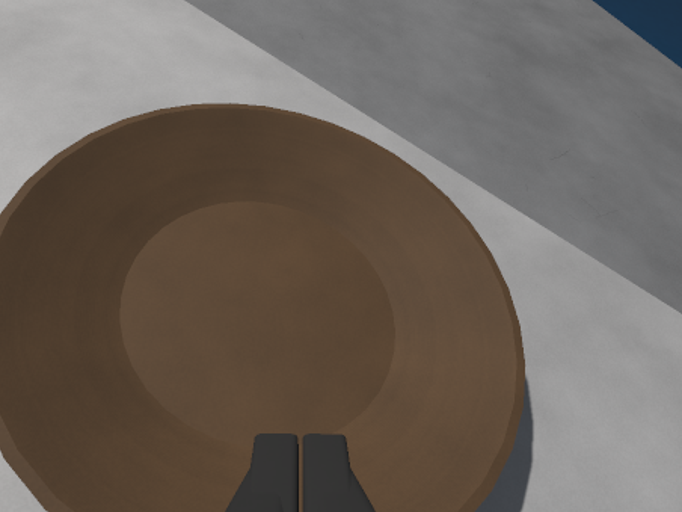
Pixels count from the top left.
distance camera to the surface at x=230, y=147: 20.1 cm
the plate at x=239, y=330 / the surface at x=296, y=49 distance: 19.1 cm
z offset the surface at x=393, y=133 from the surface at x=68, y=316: 12.2 cm
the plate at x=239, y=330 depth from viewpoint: 16.6 cm
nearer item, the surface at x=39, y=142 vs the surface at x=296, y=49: the surface at x=39, y=142
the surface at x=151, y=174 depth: 18.2 cm
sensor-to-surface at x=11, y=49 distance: 21.8 cm
